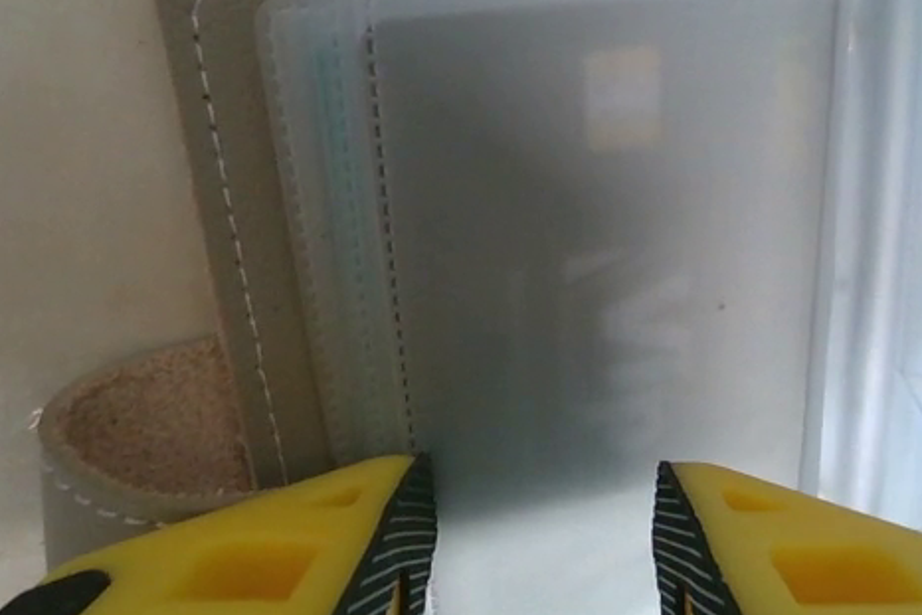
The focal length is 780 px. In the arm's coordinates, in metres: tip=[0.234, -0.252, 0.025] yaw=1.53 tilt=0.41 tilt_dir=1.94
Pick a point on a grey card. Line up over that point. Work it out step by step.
Grey card: pixel (600, 305)
Where the gripper would land: (533, 479)
Error right in the picture ≈ 0.008 m
Error up in the picture ≈ 0.022 m
Picture right, in the arm's axes = (cos(yaw), sin(yaw)) = (cos(1.53), sin(1.53)) = (0.041, 0.999)
Picture up, in the arm's axes = (-sin(yaw), cos(yaw)) = (-0.999, 0.041)
Move = error right * picture right + error up * picture up = 0.008 * (0.041, 0.999) + 0.022 * (-0.999, 0.041) = (-0.022, 0.009) m
Goal = tip + move = (0.234, -0.252) + (-0.022, 0.009) = (0.212, -0.243) m
Length of the move = sqrt((-0.022)^2 + 0.009^2) = 0.024 m
Lined up before moving (within 0.02 m)? 0.024 >= 0.02, so no
